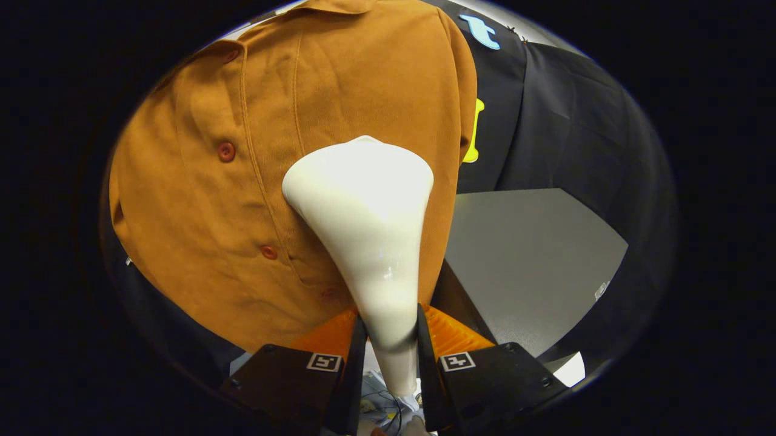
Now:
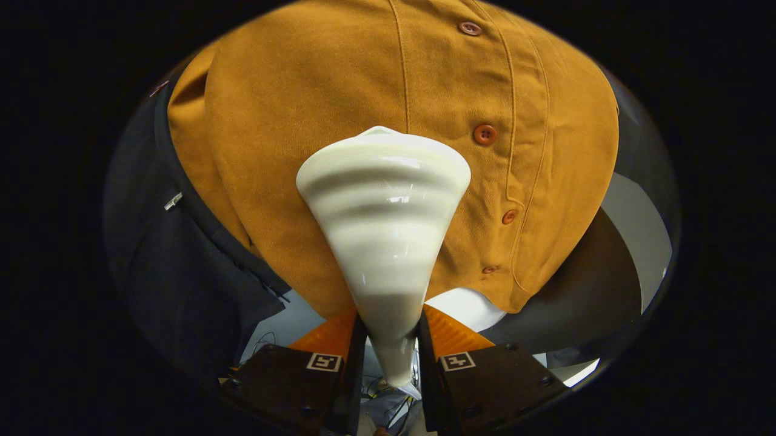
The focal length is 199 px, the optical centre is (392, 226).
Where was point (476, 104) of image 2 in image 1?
[246, 227]
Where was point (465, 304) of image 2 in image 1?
hidden
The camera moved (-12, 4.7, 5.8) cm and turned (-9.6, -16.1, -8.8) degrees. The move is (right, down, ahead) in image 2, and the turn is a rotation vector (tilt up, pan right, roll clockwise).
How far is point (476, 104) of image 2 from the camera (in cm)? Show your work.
Same point in image 1: (246, 227)
Lens distortion: too large to triangulate
Depth ≈ 8.8 cm
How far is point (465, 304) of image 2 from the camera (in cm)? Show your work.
Same point in image 1: hidden, so can't triangulate
Depth ≈ 24.9 cm
